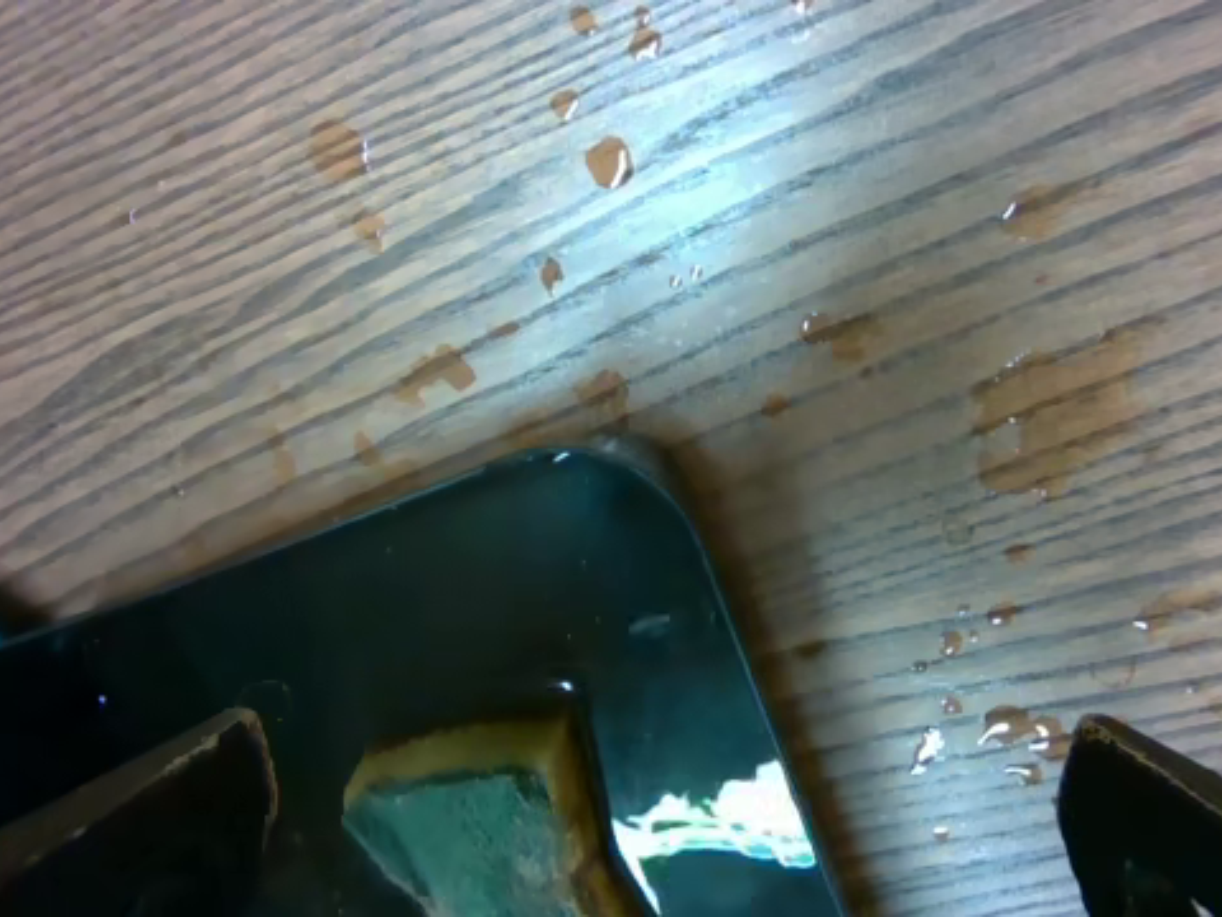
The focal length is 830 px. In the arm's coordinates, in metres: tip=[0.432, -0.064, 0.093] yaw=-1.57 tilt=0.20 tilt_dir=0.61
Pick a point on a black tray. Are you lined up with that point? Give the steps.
Black tray: pixel (520, 584)
Spot straight below the gripper: (715, 495)
Offset right in the picture ~ -0.046 m
Offset up in the picture ~ -0.025 m
Picture right, in the arm's axes = (cos(yaw), sin(yaw)) = (cos(-1.57), sin(-1.57)) = (0.001, -1.000)
Picture up, in the arm's axes = (-sin(yaw), cos(yaw)) = (1.000, 0.001)
Move = offset right * picture right + offset up * picture up = -0.046 * (0.001, -1.000) + (-0.025) * (1.000, 0.001) = (-0.025, 0.046) m
New position = tip + move = (0.432, -0.064) + (-0.025, 0.046) = (0.407, -0.018) m
Distance to move = sqrt((-0.025)**2 + 0.046**2) = 0.052 m
Lined up (within 0.02 m)? 0.052 >= 0.02, so no
